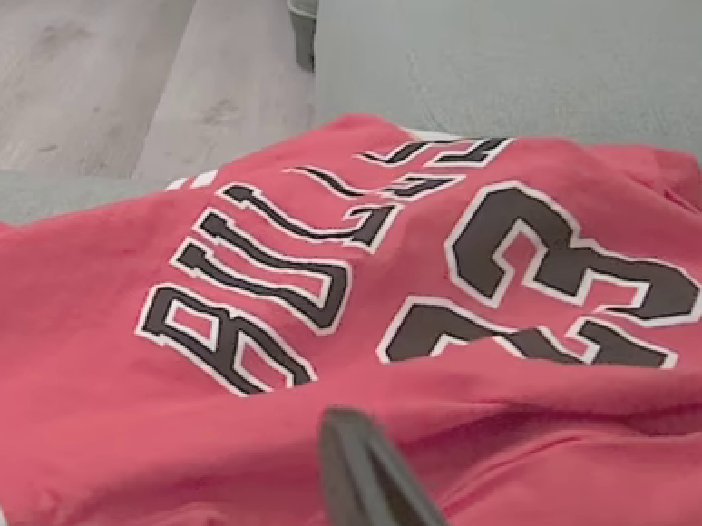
Checking: how far is the point at (149, 323) from my camera right now?
=> 10.1in
Work out how far the point at (146, 309) is from the camera's viewpoint.
=> 10.3in
What's the camera's distance to the point at (98, 93)?
=> 63.4in
How far back from the lens is the point at (643, 379)?
=> 9.1in
Tell which is farther away: the point at (385, 276) or the point at (109, 82).
=> The point at (109, 82)
Find the distance between the point at (521, 332) and the camera.
=> 11.0in
Let me check the distance from the point at (385, 276) to the point at (98, 93).
=> 56.6in
How far is the point at (149, 323) away from the point at (146, 309)?
=> 0.3in
